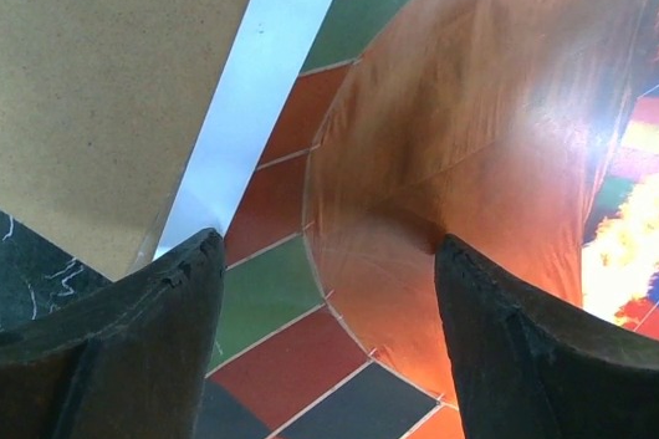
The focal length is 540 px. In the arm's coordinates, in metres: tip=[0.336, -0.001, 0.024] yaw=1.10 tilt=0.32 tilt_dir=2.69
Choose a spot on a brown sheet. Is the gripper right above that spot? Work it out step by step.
Brown sheet: at (479, 113)
Where the gripper would land: (327, 242)
Gap right in the image: about 0.035 m
Gap up in the image: about 0.042 m
Image right, in the arm's axes = (cos(yaw), sin(yaw)) = (cos(1.10), sin(1.10)) = (0.454, 0.891)
Image up, in the arm's axes = (-sin(yaw), cos(yaw)) = (-0.891, 0.454)
Move = gap right * image right + gap up * image up = 0.035 * (0.454, 0.891) + 0.042 * (-0.891, 0.454) = (-0.022, 0.050) m
Goal = tip + move = (0.336, -0.001) + (-0.022, 0.050) = (0.314, 0.049) m
Length of the move = sqrt((-0.022)^2 + 0.050^2) = 0.055 m
Lined up (within 0.02 m)? 0.055 >= 0.02, so no
